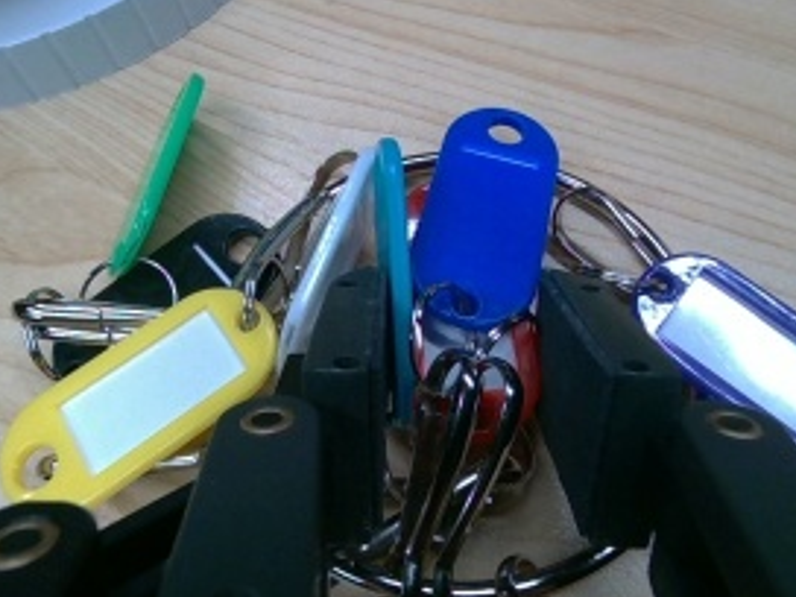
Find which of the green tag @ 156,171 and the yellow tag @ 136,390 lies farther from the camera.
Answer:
green tag
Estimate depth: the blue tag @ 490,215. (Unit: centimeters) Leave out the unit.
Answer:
9.4
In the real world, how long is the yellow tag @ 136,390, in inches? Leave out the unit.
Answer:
1.6
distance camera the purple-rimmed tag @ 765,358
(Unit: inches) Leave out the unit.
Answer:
4.1
